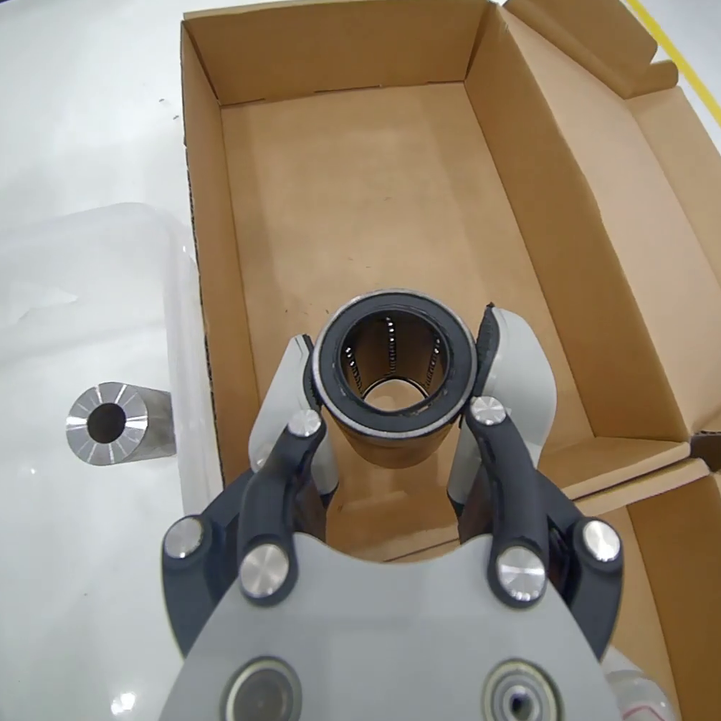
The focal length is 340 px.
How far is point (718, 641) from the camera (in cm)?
15.9
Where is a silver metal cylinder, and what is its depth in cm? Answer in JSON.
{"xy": [115, 421], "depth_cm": 15.5}
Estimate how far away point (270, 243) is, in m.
0.23
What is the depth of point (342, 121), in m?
0.27
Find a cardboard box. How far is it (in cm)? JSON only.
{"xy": [469, 151], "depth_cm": 27.0}
